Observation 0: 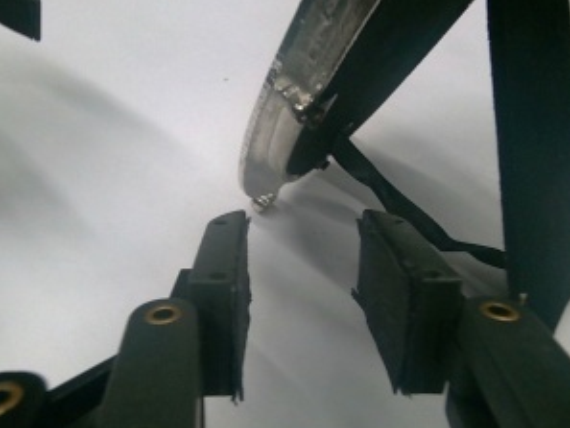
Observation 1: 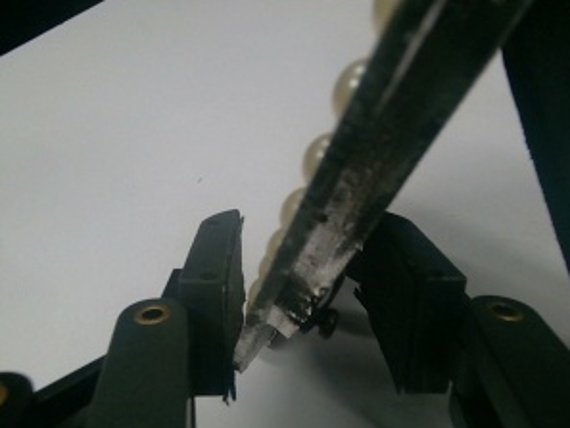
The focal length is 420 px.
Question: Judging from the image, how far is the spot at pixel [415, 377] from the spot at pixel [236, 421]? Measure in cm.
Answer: 8.0

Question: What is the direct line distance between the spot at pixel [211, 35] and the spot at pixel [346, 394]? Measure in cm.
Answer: 31.5

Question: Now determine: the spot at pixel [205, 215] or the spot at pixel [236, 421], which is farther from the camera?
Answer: spot at pixel [205, 215]

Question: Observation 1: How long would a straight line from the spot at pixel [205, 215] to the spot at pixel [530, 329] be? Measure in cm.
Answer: 16.1

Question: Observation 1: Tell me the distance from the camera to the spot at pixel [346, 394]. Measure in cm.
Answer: 13.8

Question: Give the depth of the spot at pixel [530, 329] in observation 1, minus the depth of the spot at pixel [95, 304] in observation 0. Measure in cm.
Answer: -9.2

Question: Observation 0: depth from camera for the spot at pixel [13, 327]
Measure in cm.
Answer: 15.0

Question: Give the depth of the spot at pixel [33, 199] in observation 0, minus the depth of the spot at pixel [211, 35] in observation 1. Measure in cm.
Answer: -16.6

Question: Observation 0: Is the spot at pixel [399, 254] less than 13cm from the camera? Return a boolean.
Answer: True

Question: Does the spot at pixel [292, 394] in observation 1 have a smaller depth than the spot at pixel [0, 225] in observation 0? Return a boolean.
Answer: True

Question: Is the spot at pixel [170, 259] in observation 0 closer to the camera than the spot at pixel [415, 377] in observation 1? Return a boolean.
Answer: False

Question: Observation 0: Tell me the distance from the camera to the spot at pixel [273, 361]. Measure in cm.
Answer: 14.2

